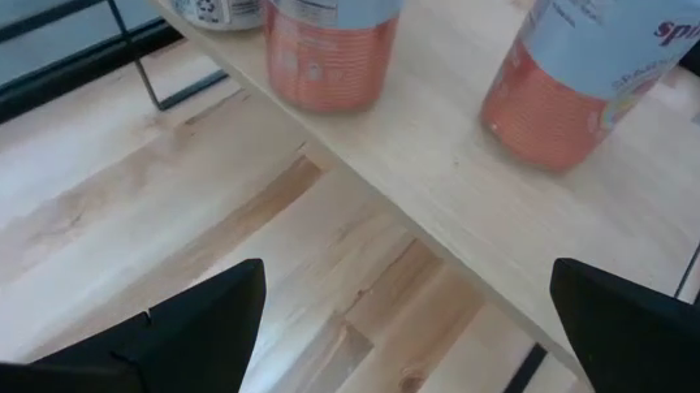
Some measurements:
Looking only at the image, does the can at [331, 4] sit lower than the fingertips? No.
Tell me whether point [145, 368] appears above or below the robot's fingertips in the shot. Below.
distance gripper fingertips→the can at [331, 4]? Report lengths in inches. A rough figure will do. ~4 in.
